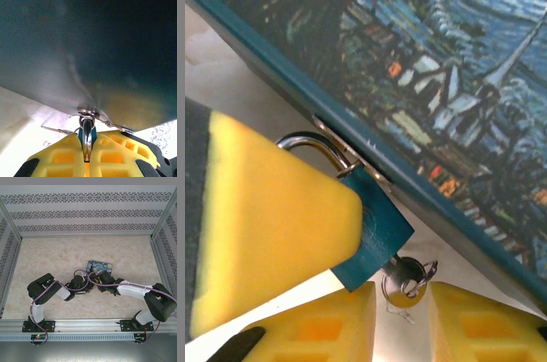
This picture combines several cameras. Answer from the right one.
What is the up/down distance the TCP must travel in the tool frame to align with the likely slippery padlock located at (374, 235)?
up: 2.6 cm

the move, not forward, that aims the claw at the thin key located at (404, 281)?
right: 0.1 cm, up: 0.9 cm

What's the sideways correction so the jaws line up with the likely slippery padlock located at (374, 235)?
left: 0.8 cm

